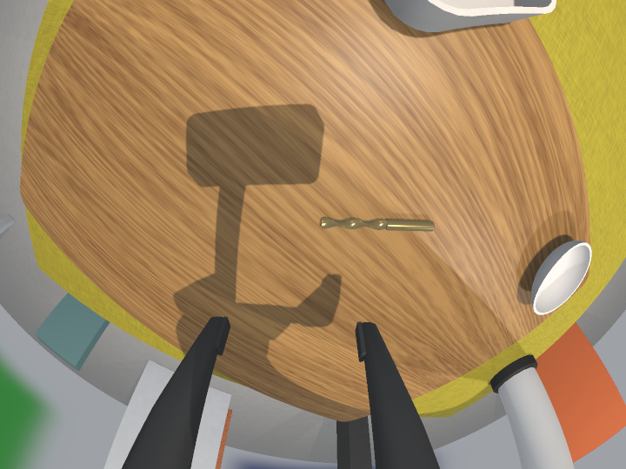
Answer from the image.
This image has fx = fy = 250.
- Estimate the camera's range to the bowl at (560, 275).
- Looks like 17.5cm.
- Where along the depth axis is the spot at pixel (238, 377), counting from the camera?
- 26.7cm from the camera.
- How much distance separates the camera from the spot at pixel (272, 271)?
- I'd say 17.9cm.
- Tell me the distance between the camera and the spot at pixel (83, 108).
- The spot at pixel (83, 108) sits about 11.4cm away.
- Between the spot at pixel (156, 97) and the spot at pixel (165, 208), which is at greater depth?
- The spot at pixel (165, 208) is farther.
